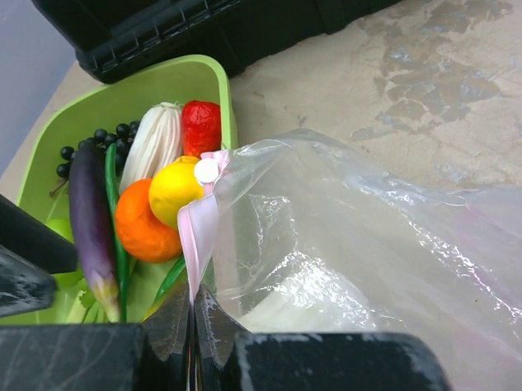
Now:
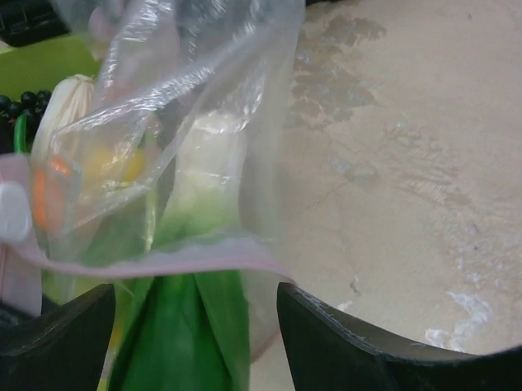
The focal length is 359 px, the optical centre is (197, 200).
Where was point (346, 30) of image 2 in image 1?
[455, 16]
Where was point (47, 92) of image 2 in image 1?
[137, 122]
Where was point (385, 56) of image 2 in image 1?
[513, 36]
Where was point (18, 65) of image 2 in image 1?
[112, 100]
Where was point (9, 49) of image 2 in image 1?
[104, 87]
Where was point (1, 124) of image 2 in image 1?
[96, 154]
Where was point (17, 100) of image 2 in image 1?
[113, 132]
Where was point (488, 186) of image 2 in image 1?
out of view
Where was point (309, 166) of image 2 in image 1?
[413, 175]
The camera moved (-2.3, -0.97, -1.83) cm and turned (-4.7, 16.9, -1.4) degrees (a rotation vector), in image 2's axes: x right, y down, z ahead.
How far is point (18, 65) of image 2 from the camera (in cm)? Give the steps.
Match in image 1: (112, 100)
Lens distortion: small
Without the rotation = (112, 100) rotated by (4.7, -16.9, 1.4) degrees = (-13, 48)
Disparity in x = -13 − 18 = -31 px
Pixels from centre = -13 − 197 = -210 px
Depth = (focal length × move right − pixels from centre × move ahead) / disparity = (359 × (-2.3) − (-210) × (-1.83)) / (-31) = (-825.7 − 384.3) / (-31) = -1210 / (-31) = 39.0 cm
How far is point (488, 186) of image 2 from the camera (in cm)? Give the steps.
Match in image 1: out of view, so can't triangulate
Estimated depth ≈ 30.9 cm
